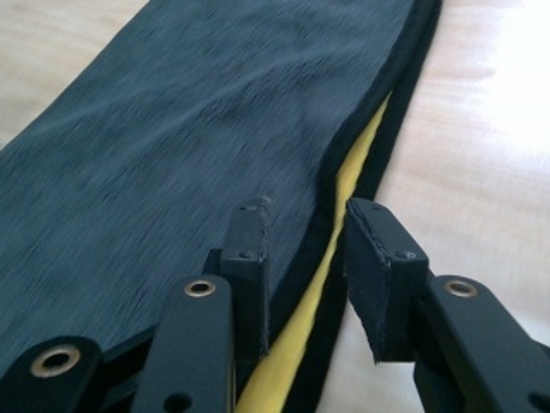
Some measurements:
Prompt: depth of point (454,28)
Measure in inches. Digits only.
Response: 7.6

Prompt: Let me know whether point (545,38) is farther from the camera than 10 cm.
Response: yes

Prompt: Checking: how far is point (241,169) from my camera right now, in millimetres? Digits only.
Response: 172

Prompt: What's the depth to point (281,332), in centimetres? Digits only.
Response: 12.6

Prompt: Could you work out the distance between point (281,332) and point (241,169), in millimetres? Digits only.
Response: 78

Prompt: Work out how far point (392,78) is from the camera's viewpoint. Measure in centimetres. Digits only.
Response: 18.4

